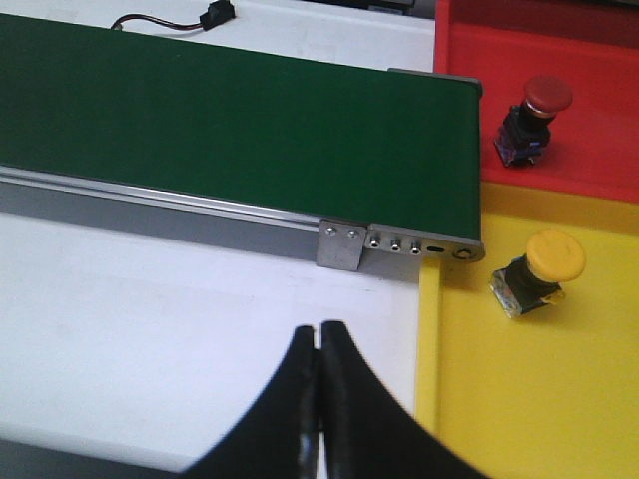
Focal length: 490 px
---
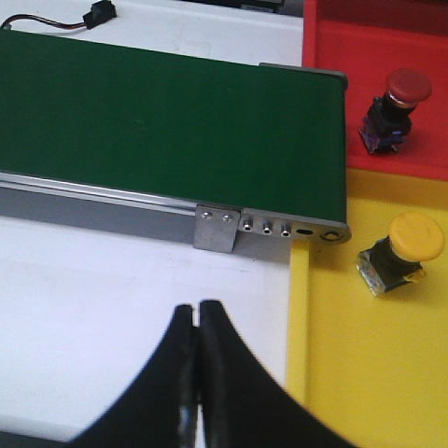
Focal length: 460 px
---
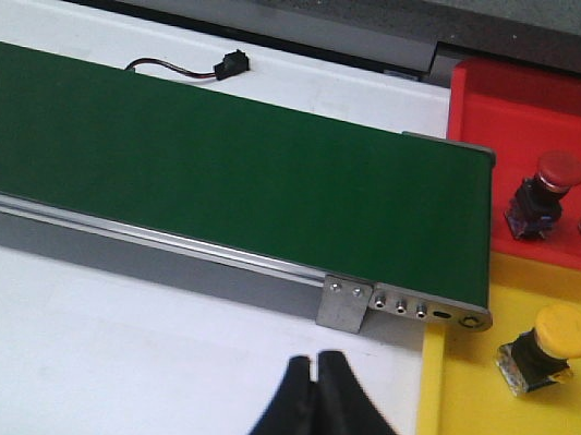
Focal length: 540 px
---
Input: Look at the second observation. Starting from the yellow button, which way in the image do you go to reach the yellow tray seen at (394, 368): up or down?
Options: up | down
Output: down
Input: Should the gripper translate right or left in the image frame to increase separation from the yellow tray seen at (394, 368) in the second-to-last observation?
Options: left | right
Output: left
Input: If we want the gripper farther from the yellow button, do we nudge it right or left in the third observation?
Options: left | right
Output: left
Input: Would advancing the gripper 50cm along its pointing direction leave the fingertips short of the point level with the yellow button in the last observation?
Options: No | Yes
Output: No
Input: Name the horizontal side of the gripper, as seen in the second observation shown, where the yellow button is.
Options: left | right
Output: right
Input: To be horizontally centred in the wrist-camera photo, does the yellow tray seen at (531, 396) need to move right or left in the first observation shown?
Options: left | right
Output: left
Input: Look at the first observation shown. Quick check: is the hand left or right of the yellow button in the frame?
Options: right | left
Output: left
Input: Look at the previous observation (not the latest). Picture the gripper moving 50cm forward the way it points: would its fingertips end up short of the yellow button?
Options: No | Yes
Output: No
